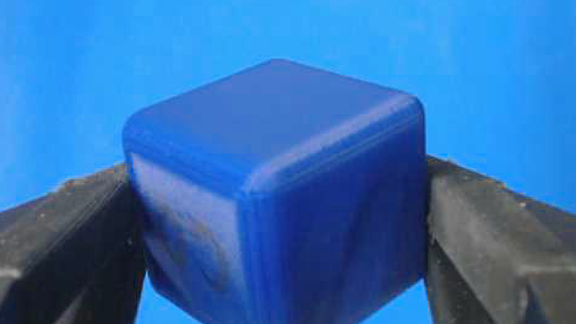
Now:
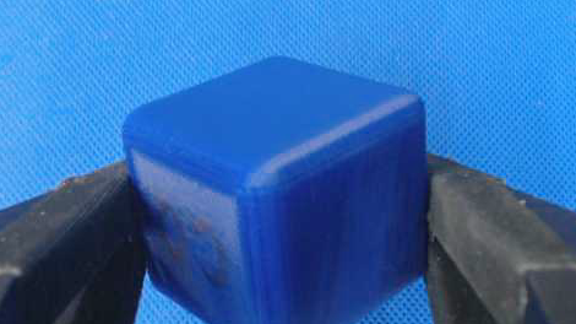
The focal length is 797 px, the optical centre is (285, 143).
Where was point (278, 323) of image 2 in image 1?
moved
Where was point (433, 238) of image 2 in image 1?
on the gripper
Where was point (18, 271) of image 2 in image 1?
on the gripper
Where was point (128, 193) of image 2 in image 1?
on the gripper
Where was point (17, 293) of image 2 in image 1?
on the gripper
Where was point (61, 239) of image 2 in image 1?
on the gripper
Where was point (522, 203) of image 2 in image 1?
on the gripper
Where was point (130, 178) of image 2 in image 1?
on the gripper
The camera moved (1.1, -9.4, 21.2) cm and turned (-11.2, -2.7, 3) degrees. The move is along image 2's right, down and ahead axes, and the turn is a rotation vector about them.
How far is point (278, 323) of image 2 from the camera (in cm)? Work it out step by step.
In image 1: it moved, so can't triangulate
Depth by eye ~ 12.0 cm
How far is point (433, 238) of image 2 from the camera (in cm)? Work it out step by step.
In image 1: it moves with the camera, so can't triangulate
Depth by eye ~ 13.5 cm
